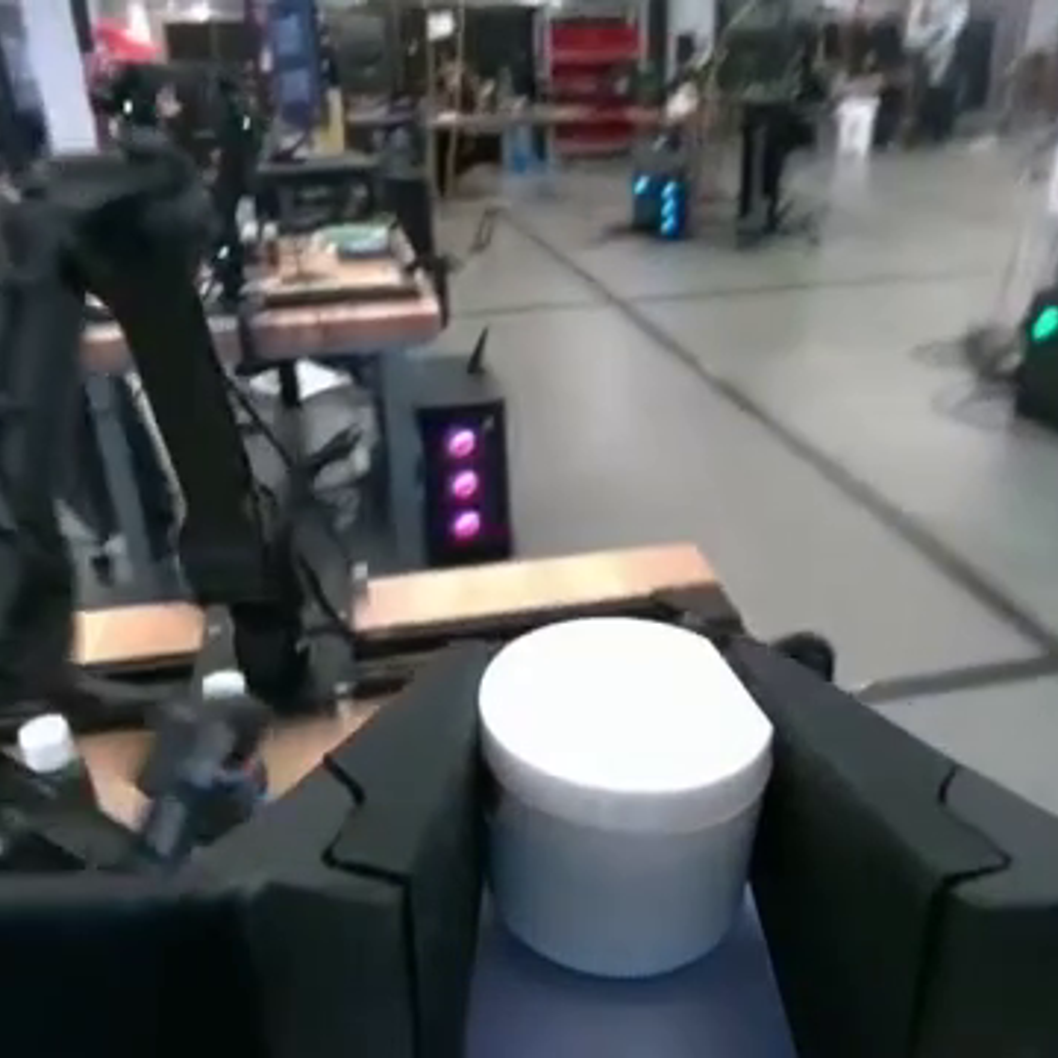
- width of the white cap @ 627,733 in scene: 1.0 inches
